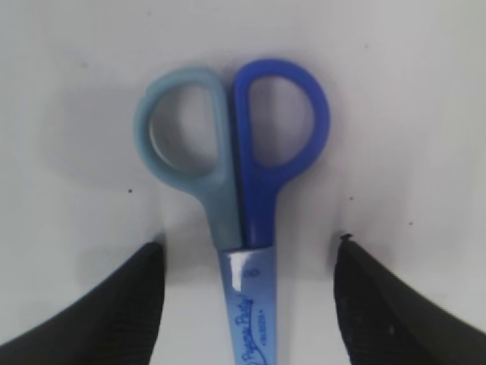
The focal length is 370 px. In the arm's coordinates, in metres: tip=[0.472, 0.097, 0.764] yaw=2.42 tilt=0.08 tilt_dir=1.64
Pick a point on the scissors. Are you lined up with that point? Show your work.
Scissors: pixel (237, 194)
Where the gripper would land: (250, 268)
Offset right in the image ≈ -0.004 m
Offset up in the image ≈ 0.027 m
Image right, in the arm's axes = (cos(yaw), sin(yaw)) = (cos(2.42), sin(2.42)) = (-0.751, 0.661)
Image up, in the arm's axes = (-sin(yaw), cos(yaw)) = (-0.661, -0.751)
Move = offset right × image right + offset up × image up = -0.004 × (-0.751, 0.661) + 0.027 × (-0.661, -0.751) = (-0.015, -0.023) m
New position = tip + move = (0.472, 0.097) + (-0.015, -0.023) = (0.457, 0.074) m
Length of the move = √((-0.015)² + (-0.023)²) = 0.027 m
Lined up (within 0.02 m)? 0.027 ≥ 0.02, so no
